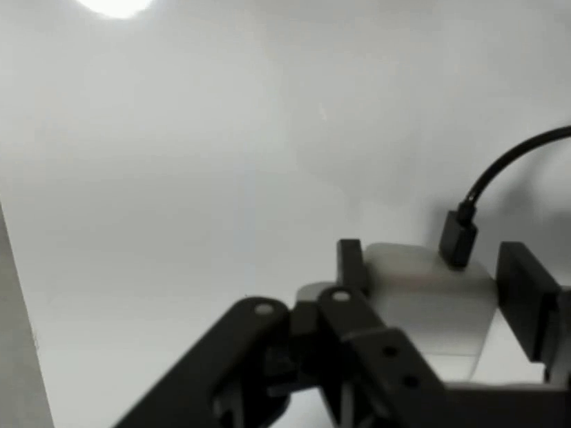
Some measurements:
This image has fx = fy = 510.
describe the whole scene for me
A black gripper reaches in from the bottom of the frame over a glossy white surface, with a pale, rounded object between its jaws. A black cable with a rectangular plug runs from that object off the right side. There's a bright light reflection near the top left and a strip of grey along the left edge.
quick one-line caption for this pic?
A black gripper around a whitish object with a black cable attached, over a shiny white surface.
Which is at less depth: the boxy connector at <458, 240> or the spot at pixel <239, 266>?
boxy connector at <458, 240>
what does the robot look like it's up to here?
It seems to be handling a pale object with a black cable plugged into it, maybe plugging in or unplugging the cable.
